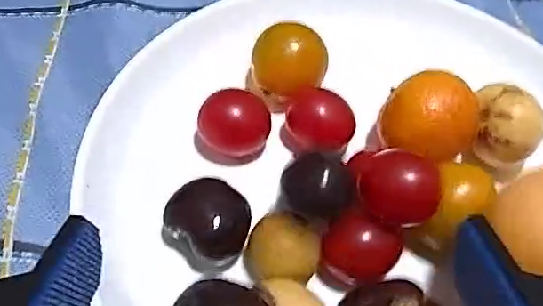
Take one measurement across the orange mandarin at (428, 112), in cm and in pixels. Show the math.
Real span ≈ 4.2 cm
Edges: (386, 99), (478, 129)
Span in the image = √((478 − 386)² + (129 − 99)²) = 97 px
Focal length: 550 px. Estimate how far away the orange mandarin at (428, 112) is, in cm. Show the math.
Distance from the camera = focal length × real span / span in the image = 550 × 4.2 / 97 = 23.8 cm
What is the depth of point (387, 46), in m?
0.296
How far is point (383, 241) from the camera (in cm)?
19.4
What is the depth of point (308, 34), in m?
0.255
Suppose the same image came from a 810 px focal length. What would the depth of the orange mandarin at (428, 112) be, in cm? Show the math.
Distance from the camera = focal length × real span / span in the image = 810 × 4.2 / 97 = 35.1 cm
